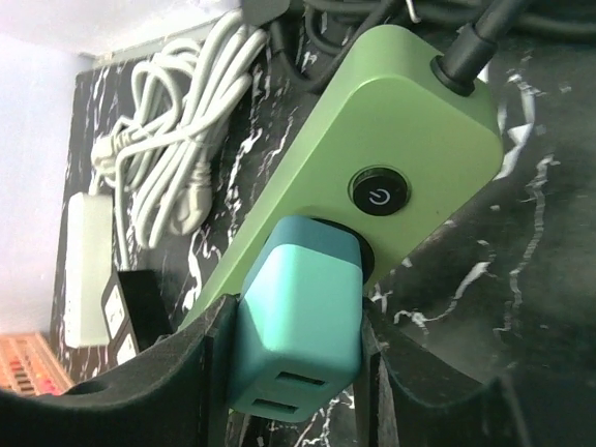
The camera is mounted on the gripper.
Question: Edge to edge, how wide is the teal block-shaped plug? (Unit: cm) Use a full sentence.
Answer: To fit around the teal block-shaped plug, the fingers should spread 3.5 cm.

Question: Quick question, how long is the teal block-shaped plug? (Unit: cm) Use a full sentence.
Answer: Physically, the teal block-shaped plug is about 5.7 cm in length.

